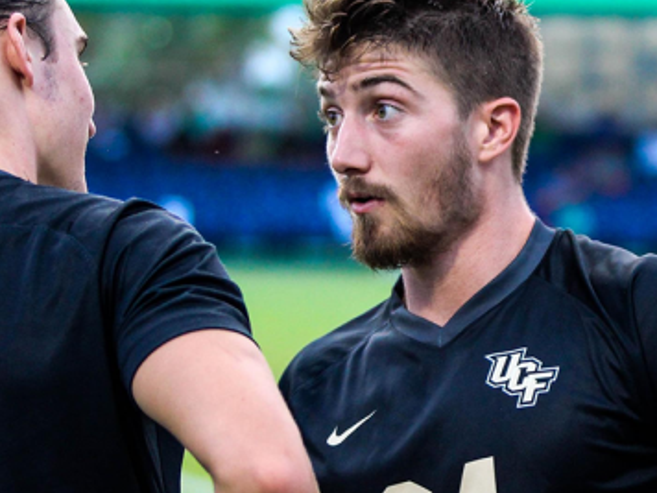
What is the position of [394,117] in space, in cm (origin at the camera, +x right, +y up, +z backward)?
(14, 28, -297)

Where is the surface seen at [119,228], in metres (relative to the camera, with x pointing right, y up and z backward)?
(-0.33, 0.03, -2.15)

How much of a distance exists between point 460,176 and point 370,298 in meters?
15.5

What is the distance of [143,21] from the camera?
47957mm

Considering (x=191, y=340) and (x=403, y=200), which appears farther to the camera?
(x=403, y=200)

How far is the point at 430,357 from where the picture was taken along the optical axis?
290 centimetres

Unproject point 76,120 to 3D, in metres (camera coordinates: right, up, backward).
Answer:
(-0.46, 0.23, -2.50)

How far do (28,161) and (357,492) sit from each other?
3.17 feet

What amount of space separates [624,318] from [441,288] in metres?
0.48

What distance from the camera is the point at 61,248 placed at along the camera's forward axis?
7.11 feet

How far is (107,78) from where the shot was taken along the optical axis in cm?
4824

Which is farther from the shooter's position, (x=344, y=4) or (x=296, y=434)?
(x=344, y=4)

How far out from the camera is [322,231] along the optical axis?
27.5 metres

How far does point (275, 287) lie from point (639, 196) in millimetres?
11244

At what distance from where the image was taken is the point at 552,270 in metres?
2.90

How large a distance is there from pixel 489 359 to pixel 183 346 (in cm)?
98

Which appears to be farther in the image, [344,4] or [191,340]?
[344,4]

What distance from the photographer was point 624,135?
1169 inches

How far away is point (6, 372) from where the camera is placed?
214cm

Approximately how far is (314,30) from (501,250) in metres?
0.65

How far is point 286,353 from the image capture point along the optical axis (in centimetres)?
1215
